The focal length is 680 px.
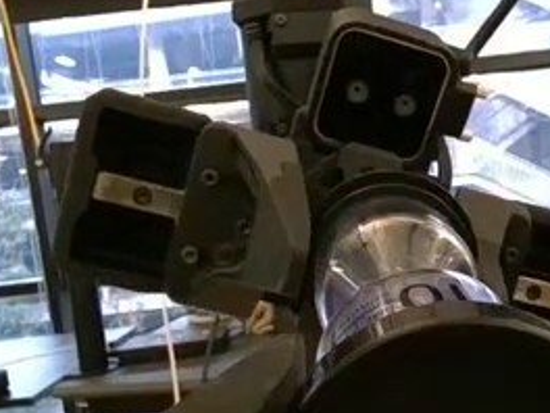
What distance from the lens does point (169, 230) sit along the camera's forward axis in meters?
0.23

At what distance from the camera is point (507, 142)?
334.1 cm

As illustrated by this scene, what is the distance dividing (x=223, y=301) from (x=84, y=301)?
1055 millimetres

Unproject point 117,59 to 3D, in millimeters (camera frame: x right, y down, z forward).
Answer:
(-745, -709, 3480)

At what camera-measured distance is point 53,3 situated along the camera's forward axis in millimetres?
3429

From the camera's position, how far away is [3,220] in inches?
146.21

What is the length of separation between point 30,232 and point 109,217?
367.6 centimetres

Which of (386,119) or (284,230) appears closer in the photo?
(284,230)

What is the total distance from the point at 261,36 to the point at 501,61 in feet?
10.73

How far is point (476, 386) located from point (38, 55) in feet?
12.17

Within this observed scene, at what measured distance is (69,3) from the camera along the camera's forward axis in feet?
11.23

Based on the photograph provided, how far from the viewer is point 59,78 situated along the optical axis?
11.582 feet

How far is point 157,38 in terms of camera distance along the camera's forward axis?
3.42m

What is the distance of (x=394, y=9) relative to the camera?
10.963 feet

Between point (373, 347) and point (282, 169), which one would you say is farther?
point (282, 169)

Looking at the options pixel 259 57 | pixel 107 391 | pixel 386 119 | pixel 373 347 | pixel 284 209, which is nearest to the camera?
pixel 373 347

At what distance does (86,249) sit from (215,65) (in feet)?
10.65

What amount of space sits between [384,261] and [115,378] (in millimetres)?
1108

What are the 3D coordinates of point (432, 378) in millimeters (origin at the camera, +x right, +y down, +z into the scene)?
(21, 23, 86)

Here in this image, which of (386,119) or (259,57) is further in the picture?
(259,57)

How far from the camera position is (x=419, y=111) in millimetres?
248

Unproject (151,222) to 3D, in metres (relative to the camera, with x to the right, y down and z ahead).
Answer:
(-0.039, 0.005, 0.227)

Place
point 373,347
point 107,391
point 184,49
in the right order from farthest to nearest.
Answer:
point 184,49, point 107,391, point 373,347
